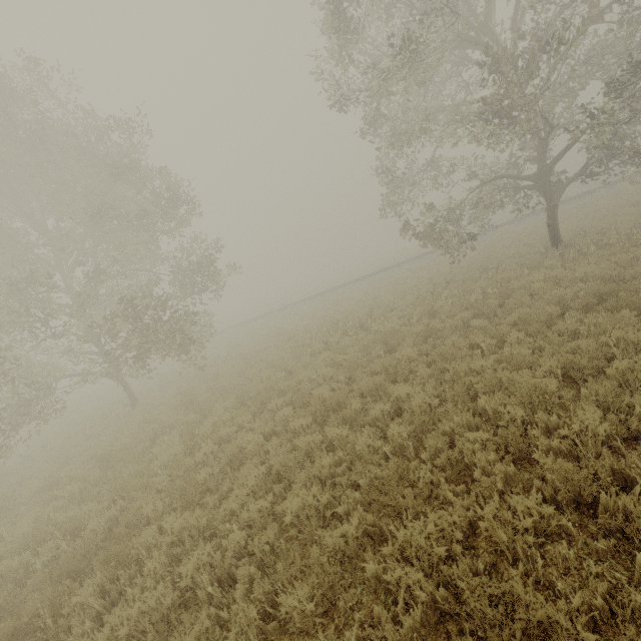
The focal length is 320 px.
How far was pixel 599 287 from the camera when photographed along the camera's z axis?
8172mm

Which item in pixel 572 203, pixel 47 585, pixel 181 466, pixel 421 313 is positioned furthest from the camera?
pixel 572 203

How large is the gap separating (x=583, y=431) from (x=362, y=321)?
1015 cm

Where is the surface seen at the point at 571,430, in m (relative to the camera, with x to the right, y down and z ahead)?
(3.73, 1.63, 4.76)

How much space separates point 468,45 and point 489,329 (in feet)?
41.8

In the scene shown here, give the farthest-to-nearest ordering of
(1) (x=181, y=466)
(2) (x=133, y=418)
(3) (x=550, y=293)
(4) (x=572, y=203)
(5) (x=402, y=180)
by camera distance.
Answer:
(4) (x=572, y=203) > (5) (x=402, y=180) > (2) (x=133, y=418) > (3) (x=550, y=293) > (1) (x=181, y=466)

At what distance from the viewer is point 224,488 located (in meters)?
6.65

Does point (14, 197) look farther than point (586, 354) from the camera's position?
Yes

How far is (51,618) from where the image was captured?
4.88 metres

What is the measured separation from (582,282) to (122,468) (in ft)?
51.1

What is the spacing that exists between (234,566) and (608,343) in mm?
8004

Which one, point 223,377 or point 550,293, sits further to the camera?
point 223,377

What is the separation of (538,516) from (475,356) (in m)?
4.68

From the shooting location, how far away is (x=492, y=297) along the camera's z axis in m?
10.2

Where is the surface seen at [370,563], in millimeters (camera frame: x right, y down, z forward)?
(589, 2885, 3807)

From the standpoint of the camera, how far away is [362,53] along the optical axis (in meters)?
15.0

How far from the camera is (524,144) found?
16.7 metres

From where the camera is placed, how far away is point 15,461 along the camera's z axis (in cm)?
1534

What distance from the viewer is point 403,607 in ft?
10.9

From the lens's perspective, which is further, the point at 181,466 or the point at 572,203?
the point at 572,203

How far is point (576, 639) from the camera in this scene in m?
2.77

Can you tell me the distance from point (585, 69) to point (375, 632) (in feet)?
66.0

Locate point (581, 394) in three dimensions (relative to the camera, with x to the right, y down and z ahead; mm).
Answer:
(4175, 1178, 5129)
